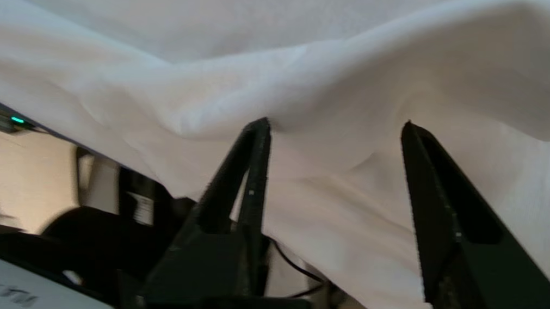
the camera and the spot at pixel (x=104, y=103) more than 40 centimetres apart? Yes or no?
No
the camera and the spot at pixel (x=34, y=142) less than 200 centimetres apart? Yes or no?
Yes
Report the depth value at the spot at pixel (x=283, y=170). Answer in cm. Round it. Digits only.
16
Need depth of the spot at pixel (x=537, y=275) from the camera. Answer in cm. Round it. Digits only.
7
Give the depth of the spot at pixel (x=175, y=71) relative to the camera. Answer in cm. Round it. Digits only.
16
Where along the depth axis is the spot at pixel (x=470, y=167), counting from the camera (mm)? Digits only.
122
